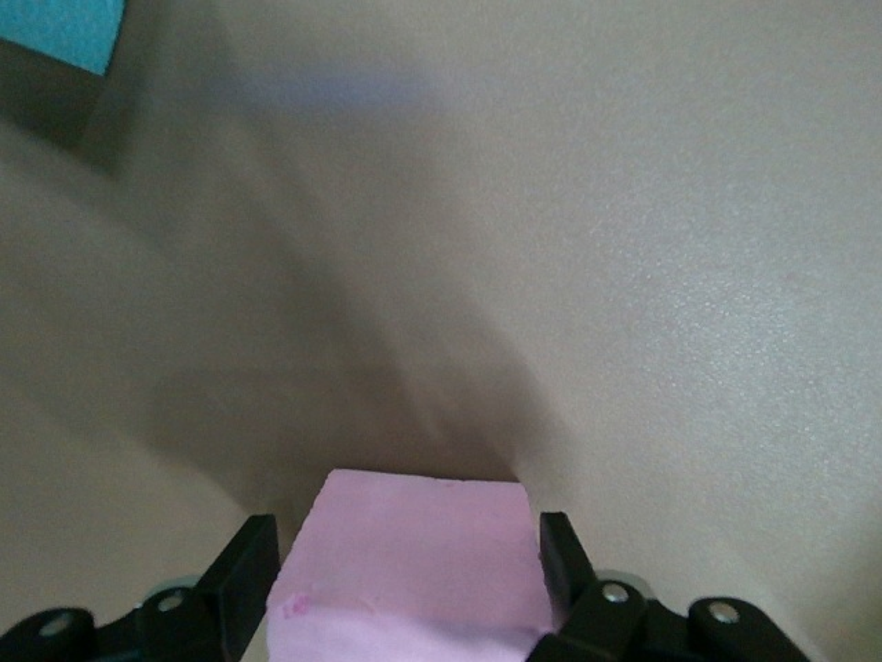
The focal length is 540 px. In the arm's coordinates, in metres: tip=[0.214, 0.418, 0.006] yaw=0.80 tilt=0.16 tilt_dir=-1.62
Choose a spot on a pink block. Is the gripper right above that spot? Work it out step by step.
Pink block: pixel (415, 568)
Where the gripper would land: (408, 527)
Offset right in the picture ~ 0.007 m
Offset up in the picture ~ 0.010 m (measured parallel to the ground, though from here the point appears below the landing spot)
Picture right, in the arm's axes = (cos(yaw), sin(yaw)) = (cos(0.80), sin(0.80)) = (0.697, 0.717)
Picture up, in the arm's axes = (-sin(yaw), cos(yaw)) = (-0.717, 0.697)
Move = offset right * picture right + offset up * picture up = 0.007 * (0.697, 0.717) + 0.010 * (-0.717, 0.697) = (-0.002, 0.012) m
Target = tip + move = (0.214, 0.418) + (-0.002, 0.012) = (0.212, 0.430) m
Distance to move = sqrt((-0.002)**2 + 0.012**2) = 0.012 m
Lined up (within 0.02 m)? 0.012 < 0.02, so yes
